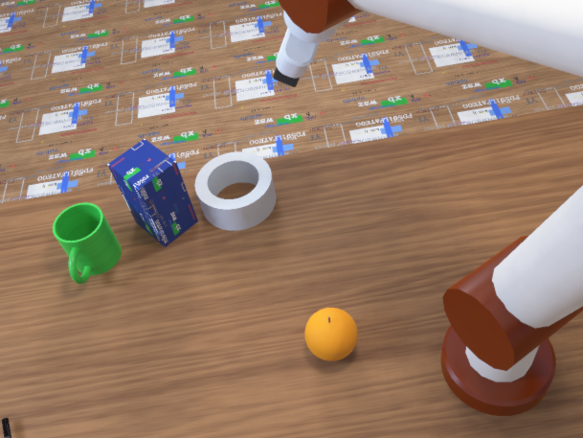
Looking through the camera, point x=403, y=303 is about 0.795m away.
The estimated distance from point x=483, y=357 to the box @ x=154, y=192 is 0.458m.
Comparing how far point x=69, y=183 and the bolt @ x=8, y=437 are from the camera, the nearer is the bolt @ x=8, y=437.
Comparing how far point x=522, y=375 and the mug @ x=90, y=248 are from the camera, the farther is the mug @ x=90, y=248.
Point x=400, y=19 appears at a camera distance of 0.476m.
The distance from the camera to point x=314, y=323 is 0.730m.
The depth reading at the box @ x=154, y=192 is 0.823m.
